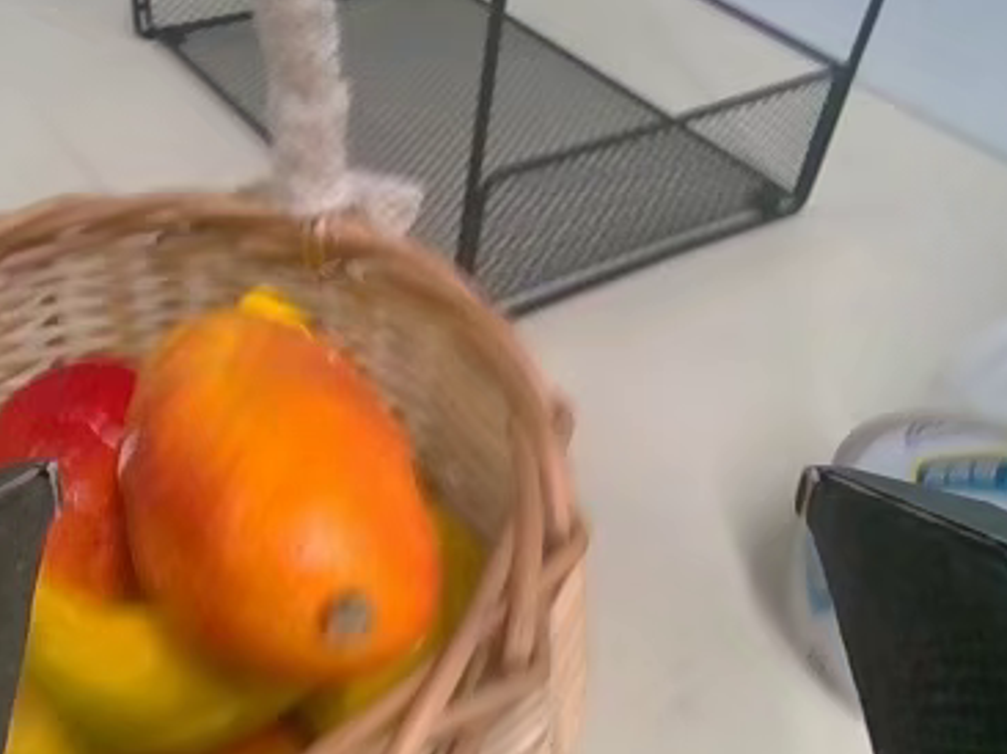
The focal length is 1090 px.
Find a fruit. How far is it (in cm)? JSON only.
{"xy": [276, 515], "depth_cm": 18.4}
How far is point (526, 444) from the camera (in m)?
0.225
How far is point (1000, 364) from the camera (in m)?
0.391
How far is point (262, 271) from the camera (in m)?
0.301
